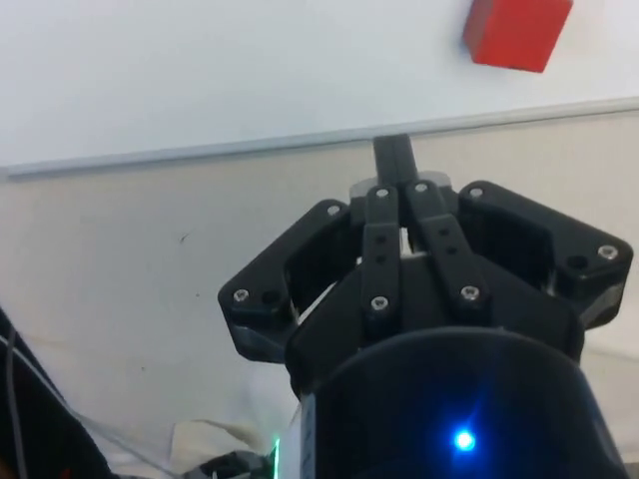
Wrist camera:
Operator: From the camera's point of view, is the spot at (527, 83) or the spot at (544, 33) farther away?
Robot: spot at (527, 83)
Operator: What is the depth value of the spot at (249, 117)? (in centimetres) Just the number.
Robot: 48.9
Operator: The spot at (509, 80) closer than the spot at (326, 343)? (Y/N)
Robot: N
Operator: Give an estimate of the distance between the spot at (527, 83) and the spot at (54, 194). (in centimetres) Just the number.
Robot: 41.5
